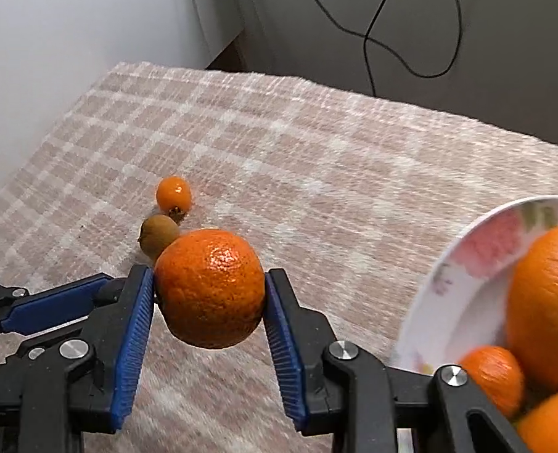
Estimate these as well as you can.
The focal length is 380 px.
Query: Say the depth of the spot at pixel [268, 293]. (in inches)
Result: Maybe 4.5 inches.
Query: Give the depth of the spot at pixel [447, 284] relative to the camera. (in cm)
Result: Depth: 16.2 centimetres.
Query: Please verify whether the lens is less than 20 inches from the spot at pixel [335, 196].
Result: yes
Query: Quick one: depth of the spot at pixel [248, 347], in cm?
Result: The depth is 19.6 centimetres.
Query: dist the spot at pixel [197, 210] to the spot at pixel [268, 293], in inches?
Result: About 6.0 inches.
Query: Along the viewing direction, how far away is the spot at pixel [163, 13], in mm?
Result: Its depth is about 462 millimetres.
